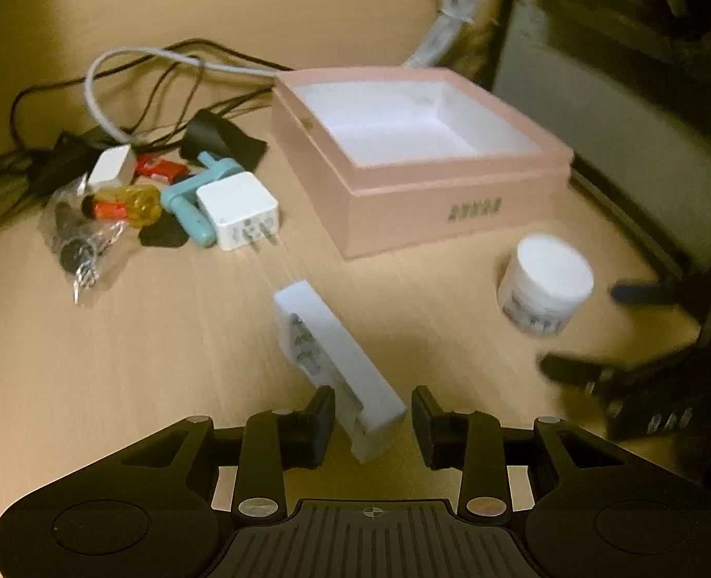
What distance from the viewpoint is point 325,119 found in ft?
1.210

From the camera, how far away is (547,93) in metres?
0.346

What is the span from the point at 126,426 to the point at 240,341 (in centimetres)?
8.1

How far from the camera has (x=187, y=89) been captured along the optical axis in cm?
35.6

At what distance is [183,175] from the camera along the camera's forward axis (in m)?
0.306

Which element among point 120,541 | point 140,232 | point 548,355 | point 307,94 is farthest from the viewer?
point 307,94

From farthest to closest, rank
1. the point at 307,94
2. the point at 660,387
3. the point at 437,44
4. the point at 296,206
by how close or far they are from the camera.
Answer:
the point at 437,44 → the point at 307,94 → the point at 296,206 → the point at 660,387

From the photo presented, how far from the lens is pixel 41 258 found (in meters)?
0.236

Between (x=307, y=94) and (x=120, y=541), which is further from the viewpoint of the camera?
(x=307, y=94)

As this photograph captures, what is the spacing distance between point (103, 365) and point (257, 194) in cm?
15.1

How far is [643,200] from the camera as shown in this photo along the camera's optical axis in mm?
278

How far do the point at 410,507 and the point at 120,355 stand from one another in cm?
19.7

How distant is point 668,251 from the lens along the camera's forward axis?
0.263 m

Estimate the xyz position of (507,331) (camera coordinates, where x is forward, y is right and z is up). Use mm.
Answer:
(227, 94, -26)

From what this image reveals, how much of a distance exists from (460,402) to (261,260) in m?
0.152

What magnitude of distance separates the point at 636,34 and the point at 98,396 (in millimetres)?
527

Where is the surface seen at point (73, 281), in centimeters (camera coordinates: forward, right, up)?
(20.7, -18.7, 0.7)

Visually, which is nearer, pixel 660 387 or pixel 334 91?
pixel 660 387

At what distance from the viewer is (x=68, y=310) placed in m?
0.208

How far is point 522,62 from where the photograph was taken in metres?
0.359

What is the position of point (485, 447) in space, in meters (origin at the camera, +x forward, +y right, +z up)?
(0.078, 0.029, -0.035)

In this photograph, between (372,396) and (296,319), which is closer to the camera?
(372,396)

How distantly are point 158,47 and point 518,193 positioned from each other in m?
0.373
